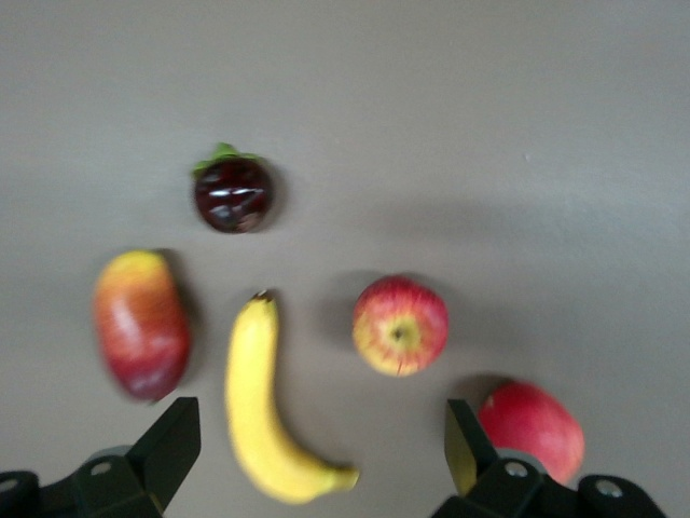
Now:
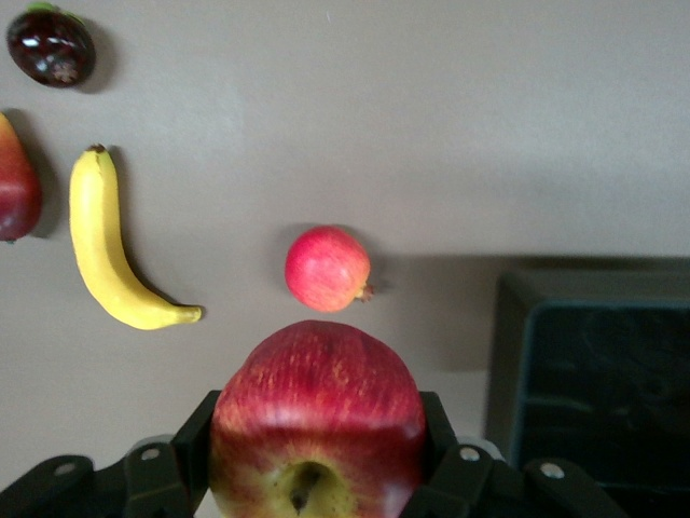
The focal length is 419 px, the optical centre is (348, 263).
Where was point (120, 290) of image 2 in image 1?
[277, 457]
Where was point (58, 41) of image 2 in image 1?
[248, 190]
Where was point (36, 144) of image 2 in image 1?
[185, 286]
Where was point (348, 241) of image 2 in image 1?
[562, 405]
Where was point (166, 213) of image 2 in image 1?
[326, 361]
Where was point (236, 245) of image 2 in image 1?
[404, 396]
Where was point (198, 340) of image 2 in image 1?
[349, 504]
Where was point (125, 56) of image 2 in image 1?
[297, 194]
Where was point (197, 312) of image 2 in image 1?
[353, 476]
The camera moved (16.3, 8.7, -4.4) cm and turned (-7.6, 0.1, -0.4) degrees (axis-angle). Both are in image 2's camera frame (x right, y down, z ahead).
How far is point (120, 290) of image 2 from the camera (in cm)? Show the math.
Match in image 1: (277, 457)
Lens distortion: small
Without the rotation = (277, 457) rotated by (7.6, -0.1, 0.4) degrees = (279, 393)
Parallax in x = 279 - 120 = 159 px
Pixels from centre = 279 - 348 = -69 px
Depth = (focal length · move right - pixels from centre · move ahead) / parallax = (419 · 16.3 - (-69) · (-4.4)) / 159 = (6829.7 - 303.6) / 159 = 6526.1 / 159 = 41.0 cm
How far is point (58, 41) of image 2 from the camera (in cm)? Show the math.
Match in image 1: (248, 190)
Lens distortion: small
Without the rotation = (248, 190) rotated by (7.6, -0.1, 0.4) degrees = (245, 130)
Parallax in x = 245 - 58 = 187 px
Pixels from centre = 245 - 348 = -103 px
Depth = (focal length · move right - pixels from centre · move ahead) / parallax = (419 · 16.3 - (-103) · (-4.4)) / 187 = (6829.7 - 453.2) / 187 = 6376.5 / 187 = 34.1 cm
